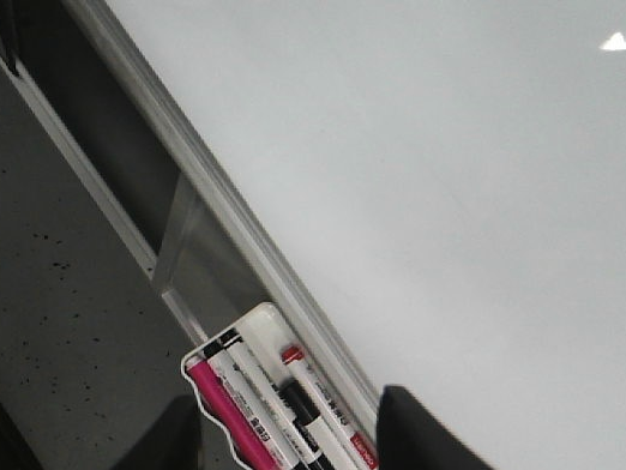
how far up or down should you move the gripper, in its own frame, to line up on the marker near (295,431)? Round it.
7 inches down.
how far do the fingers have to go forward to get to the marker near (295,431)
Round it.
Approximately 10 inches.
